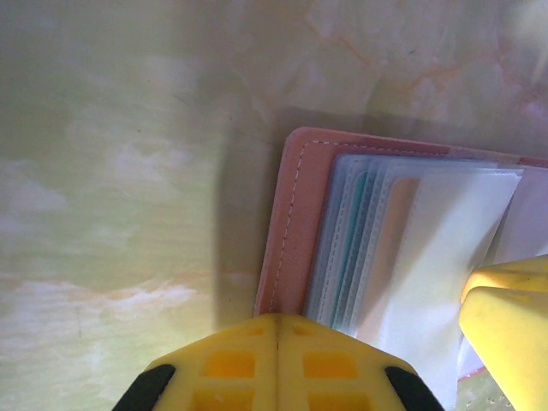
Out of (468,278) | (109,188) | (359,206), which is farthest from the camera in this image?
(468,278)

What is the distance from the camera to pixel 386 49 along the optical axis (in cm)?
8.7

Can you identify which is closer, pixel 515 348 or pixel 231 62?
pixel 231 62

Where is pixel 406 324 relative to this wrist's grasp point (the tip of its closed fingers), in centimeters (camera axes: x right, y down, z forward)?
(4.2, 0.9, 1.4)

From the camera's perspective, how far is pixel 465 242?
4.40 inches

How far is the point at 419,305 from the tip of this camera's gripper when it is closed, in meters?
0.05

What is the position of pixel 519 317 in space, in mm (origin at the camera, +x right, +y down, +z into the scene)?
(67, 31, 92)

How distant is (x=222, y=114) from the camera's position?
0.07m

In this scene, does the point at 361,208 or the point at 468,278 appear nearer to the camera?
the point at 361,208

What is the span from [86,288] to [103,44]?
0.153ft

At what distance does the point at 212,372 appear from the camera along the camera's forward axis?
68 millimetres

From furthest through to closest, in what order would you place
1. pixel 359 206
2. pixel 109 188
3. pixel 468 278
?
1. pixel 468 278
2. pixel 359 206
3. pixel 109 188

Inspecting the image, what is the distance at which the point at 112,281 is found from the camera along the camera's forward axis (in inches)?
2.78

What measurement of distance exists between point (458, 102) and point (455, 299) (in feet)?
0.23

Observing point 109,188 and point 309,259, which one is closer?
point 109,188

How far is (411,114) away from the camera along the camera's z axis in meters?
0.10

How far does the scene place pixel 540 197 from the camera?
0.15 m

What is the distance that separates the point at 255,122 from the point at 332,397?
5.7cm

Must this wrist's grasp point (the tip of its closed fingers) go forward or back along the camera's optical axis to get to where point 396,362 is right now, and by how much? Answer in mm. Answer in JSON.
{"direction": "back", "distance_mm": 30}

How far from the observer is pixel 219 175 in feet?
0.25

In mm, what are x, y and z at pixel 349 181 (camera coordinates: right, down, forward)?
(19, -6, 85)

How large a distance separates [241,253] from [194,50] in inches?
1.85

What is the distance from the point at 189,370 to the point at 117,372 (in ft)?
0.09

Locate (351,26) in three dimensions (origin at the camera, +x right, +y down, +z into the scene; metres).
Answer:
(0.019, -0.043, 0.080)

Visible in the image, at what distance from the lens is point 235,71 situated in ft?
0.23

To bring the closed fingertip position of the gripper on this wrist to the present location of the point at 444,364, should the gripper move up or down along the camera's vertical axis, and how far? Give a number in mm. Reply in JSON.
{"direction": "down", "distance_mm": 33}

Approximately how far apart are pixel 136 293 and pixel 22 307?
0.02 metres
